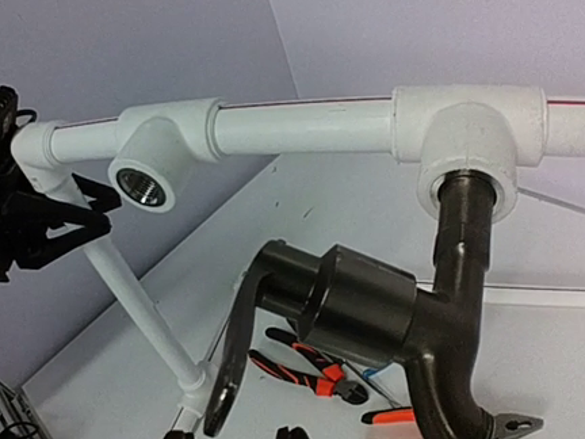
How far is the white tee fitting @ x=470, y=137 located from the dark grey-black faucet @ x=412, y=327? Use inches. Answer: 3
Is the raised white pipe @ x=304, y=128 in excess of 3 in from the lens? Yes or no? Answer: Yes
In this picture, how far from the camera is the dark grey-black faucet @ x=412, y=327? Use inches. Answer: 5
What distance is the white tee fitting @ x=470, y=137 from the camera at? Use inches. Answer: 6
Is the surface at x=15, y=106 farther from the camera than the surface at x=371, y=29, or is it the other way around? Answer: surface at x=371, y=29
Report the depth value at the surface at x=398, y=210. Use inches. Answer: 28
